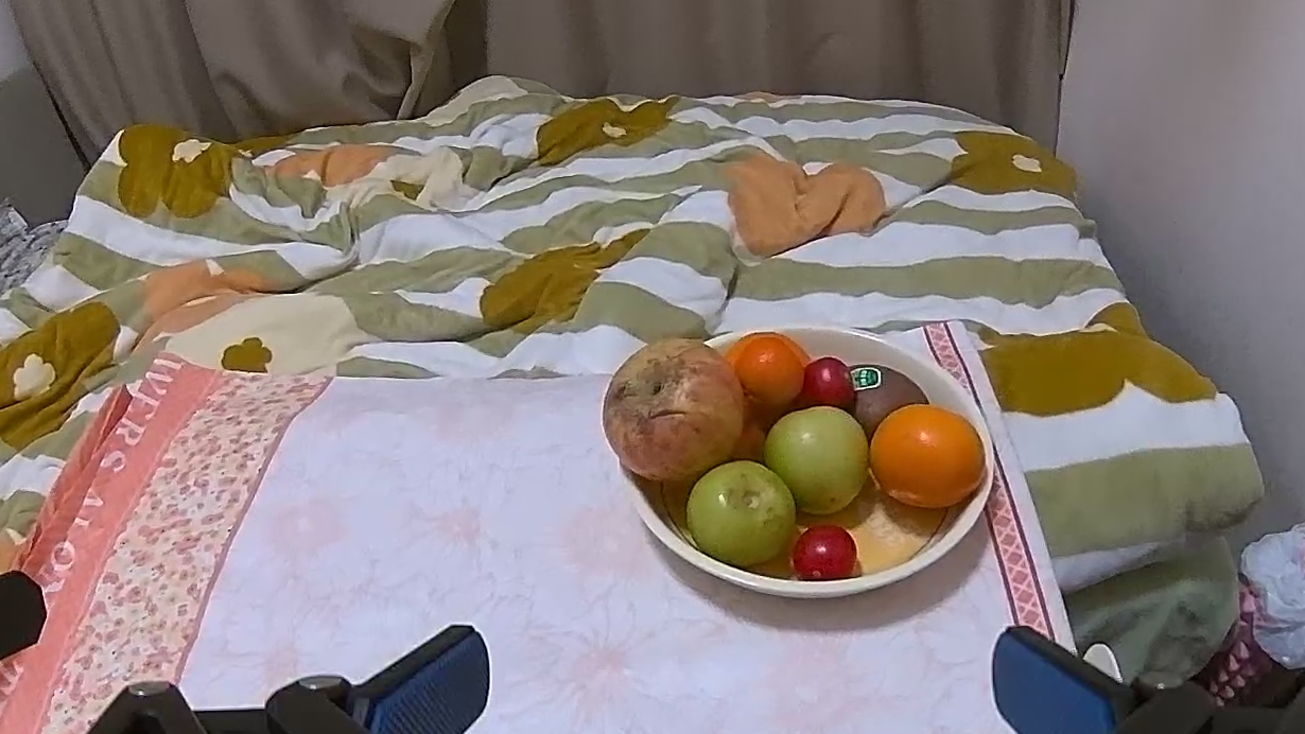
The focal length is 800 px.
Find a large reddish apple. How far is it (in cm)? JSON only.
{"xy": [675, 400], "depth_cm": 37.1}
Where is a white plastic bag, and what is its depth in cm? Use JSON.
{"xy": [1300, 572], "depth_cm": 67.3}
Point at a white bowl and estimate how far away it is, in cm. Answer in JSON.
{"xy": [958, 528], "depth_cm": 37.3}
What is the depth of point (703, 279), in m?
0.881
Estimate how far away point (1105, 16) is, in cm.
105.4
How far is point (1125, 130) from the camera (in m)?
1.074
